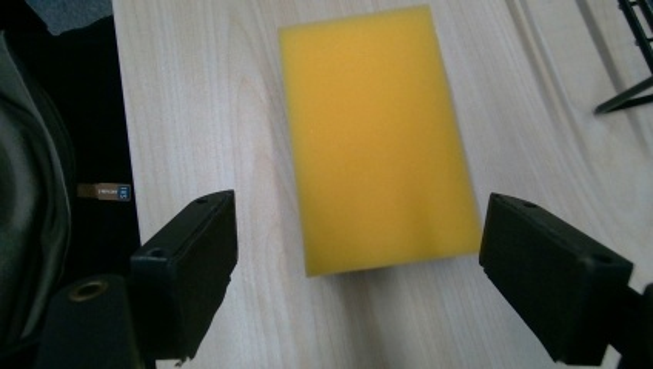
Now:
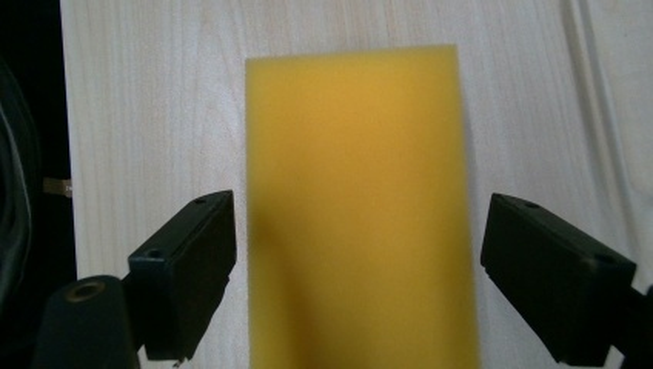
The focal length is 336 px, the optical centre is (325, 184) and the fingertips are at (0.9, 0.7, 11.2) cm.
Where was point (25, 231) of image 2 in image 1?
[65, 228]
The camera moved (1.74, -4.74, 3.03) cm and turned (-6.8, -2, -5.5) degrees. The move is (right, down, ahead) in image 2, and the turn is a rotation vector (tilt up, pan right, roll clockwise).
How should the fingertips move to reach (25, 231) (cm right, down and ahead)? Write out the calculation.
Same point in image 1: (65, 228)
Lens distortion: small
With the camera's turn undone = (65, 228) rotated by (6.8, 2, 5.5) degrees = (83, 164)
Parallax in y = 164 − 231 = -67 px
Pixels from centre = 164 − 184 = -20 px
Depth = (focal length × move down − pixels from centre × move ahead) / parallax = (336 × (-4.74) − (-20) × 3.03) / (-67) = (-1592.64 − (-60.6)) / (-67) = -1532.04 / (-67) = 22.9 cm
Right of the camera ≈ -20.7 cm
Down from the camera ≈ 3.2 cm
Offset = (right, down, depth) − fingertips = (-20.7, 3.2, 22.9) − (0.9, 0.7, 11.2) = (-21.6, 2.5, 11.7) cm
If I closed now, would that point be between the fingertips? no
